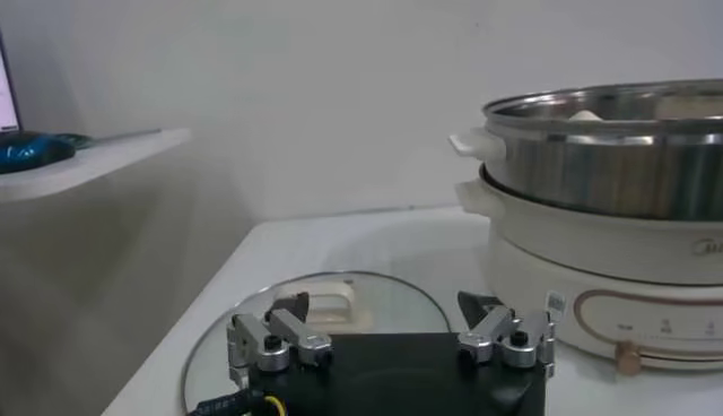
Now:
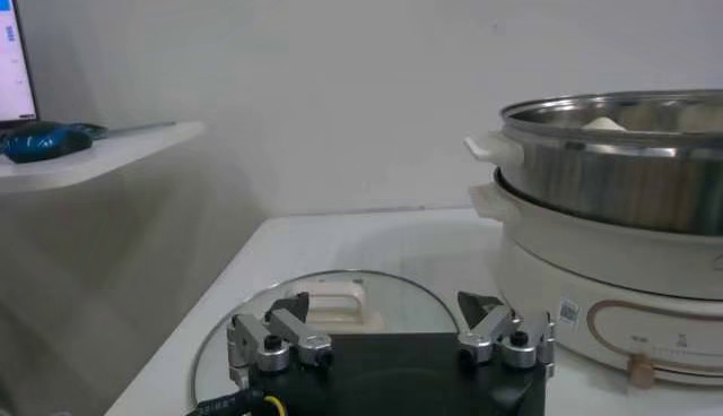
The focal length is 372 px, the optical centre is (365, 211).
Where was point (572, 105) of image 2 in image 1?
[553, 100]
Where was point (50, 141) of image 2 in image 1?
[31, 151]
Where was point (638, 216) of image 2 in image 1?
[619, 205]
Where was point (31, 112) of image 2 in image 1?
[13, 123]
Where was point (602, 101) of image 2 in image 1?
[583, 95]
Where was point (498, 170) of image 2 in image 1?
[483, 166]
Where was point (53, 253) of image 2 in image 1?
[40, 265]
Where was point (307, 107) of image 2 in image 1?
[294, 110]
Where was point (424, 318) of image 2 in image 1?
[415, 315]
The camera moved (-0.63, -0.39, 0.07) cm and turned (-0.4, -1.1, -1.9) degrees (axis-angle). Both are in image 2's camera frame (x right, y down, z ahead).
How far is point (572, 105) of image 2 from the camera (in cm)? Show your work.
Match in image 1: (553, 100)
Lens distortion: small
With the camera's turn undone = (553, 100) rotated by (0.4, 1.1, 1.9) degrees = (566, 103)
Disparity in x = 566 - 572 = -6 px, too small to triangulate
Depth ~ 46.8 cm
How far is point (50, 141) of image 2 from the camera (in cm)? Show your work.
Match in image 1: (31, 151)
Lens distortion: small
With the camera's turn undone = (31, 151) rotated by (0.4, 1.1, 1.9) degrees = (45, 139)
Disparity in x = 45 - 50 = -5 px, too small to triangulate
Depth ~ 40.1 cm
